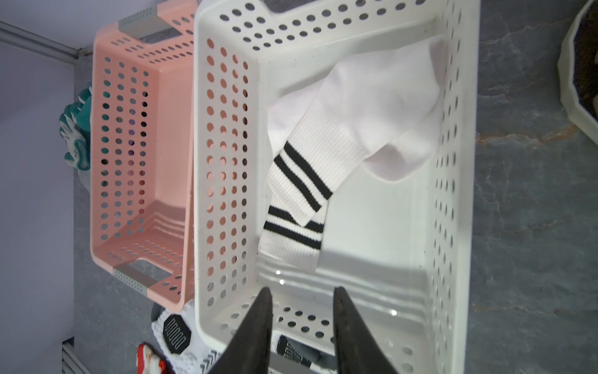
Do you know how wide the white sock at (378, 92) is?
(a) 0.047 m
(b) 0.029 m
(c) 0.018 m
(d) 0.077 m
(d) 0.077 m
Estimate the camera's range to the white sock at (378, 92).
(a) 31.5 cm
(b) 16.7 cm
(b) 16.7 cm
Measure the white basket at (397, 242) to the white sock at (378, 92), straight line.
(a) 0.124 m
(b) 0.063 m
(a) 0.124 m
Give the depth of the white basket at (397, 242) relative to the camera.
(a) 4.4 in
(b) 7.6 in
(b) 7.6 in
